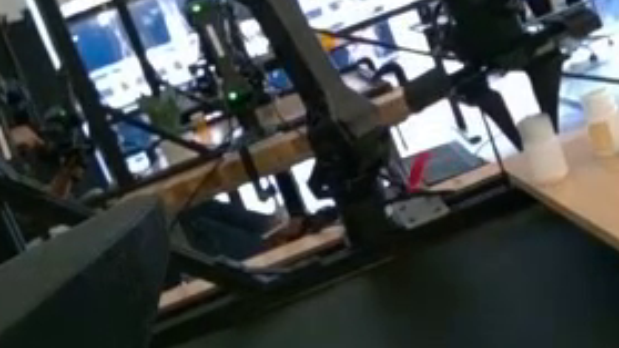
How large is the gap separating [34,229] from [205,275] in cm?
18.8

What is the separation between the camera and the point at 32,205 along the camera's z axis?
0.785 meters

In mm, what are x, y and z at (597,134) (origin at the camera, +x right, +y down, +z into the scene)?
(275, -38, 667)

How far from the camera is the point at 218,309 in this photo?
0.816 metres

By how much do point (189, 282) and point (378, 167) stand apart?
0.266 metres

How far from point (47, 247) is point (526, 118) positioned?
61.8 centimetres

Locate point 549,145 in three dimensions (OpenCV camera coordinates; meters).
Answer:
(0.226, -0.027, 0.664)

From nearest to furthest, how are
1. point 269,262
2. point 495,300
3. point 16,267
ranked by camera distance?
point 16,267, point 495,300, point 269,262

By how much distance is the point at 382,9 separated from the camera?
4018mm

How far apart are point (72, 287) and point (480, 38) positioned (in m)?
0.581

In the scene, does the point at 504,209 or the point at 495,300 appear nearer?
the point at 495,300

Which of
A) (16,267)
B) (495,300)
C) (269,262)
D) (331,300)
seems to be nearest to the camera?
(16,267)

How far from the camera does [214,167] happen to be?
1735 millimetres

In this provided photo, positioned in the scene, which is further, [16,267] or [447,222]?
[447,222]

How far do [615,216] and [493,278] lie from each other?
0.157 metres

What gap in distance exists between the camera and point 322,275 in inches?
31.73

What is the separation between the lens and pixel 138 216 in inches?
3.96

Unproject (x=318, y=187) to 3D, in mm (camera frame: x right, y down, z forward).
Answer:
(11, 14, 807)

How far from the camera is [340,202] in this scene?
0.794 meters

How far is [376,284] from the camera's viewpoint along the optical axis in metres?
0.750

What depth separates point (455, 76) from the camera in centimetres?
63.2
